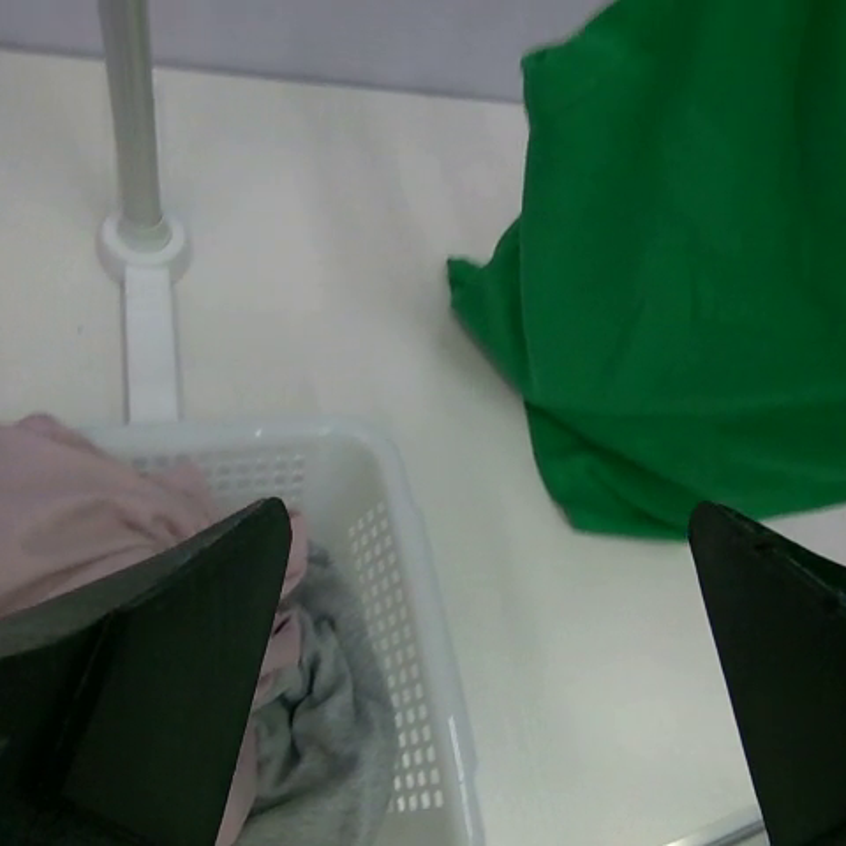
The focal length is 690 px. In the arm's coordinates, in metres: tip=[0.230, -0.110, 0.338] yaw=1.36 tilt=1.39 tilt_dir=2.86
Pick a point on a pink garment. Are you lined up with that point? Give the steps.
Pink garment: pixel (44, 515)
Spot straight below the gripper: (331, 692)
Error right in the image ~ -0.133 m
Error up in the image ~ 0.048 m
Image right, in the arm's axes = (cos(yaw), sin(yaw)) = (cos(1.36), sin(1.36)) = (0.209, 0.978)
Image up, in the arm's axes = (-sin(yaw), cos(yaw)) = (-0.978, 0.209)
Move = error right * image right + error up * image up = -0.133 * (0.209, 0.978) + 0.048 * (-0.978, 0.209) = (-0.075, -0.120) m
Goal = tip + move = (0.230, -0.110) + (-0.075, -0.120) = (0.155, -0.230) m
Length of the move = sqrt((-0.075)**2 + (-0.120)**2) = 0.142 m
Lined up (within 0.02 m)? 0.142 >= 0.02, so no
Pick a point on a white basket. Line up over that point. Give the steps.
White basket: pixel (326, 466)
Spot straight below the gripper: (331, 692)
Error right in the image ~ -0.019 m
Error up in the image ~ 0.124 m
Image right, in the arm's axes = (cos(yaw), sin(yaw)) = (cos(1.36), sin(1.36)) = (0.209, 0.978)
Image up, in the arm's axes = (-sin(yaw), cos(yaw)) = (-0.978, 0.209)
Move = error right * image right + error up * image up = -0.019 * (0.209, 0.978) + 0.124 * (-0.978, 0.209) = (-0.125, 0.007) m
Goal = tip + move = (0.230, -0.110) + (-0.125, 0.007) = (0.105, -0.103) m
Length of the move = sqrt((-0.125)**2 + 0.007**2) = 0.125 m
Already lined up (within 0.02 m)? 0.125 >= 0.02, so no
